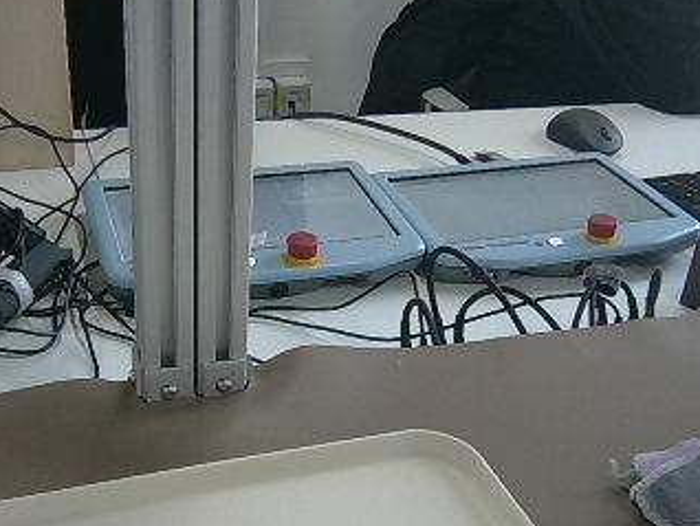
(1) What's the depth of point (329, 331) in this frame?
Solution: 87.0 cm or so.
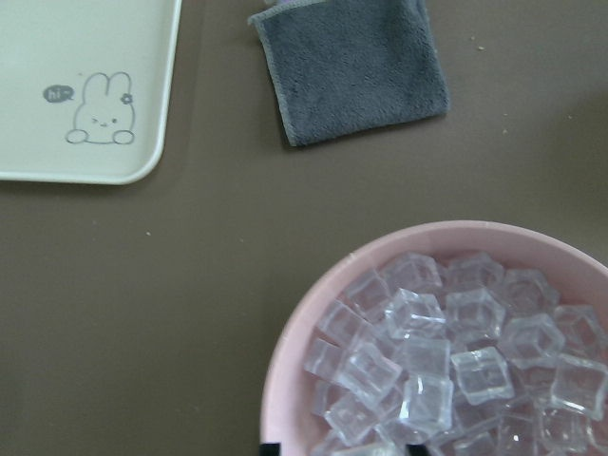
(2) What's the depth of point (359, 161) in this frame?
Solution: 33.1 cm or so.
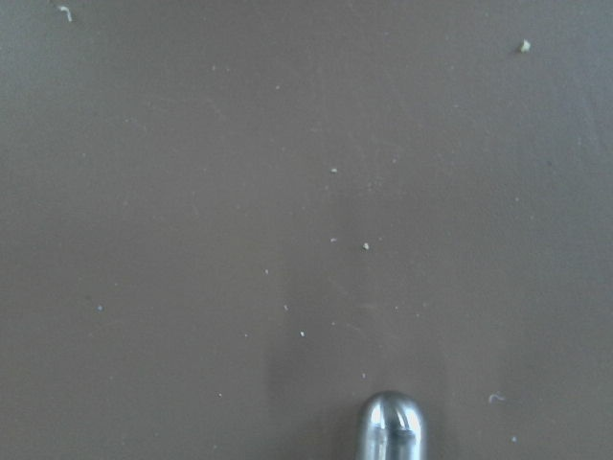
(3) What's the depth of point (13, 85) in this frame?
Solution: 17.5 cm or so.
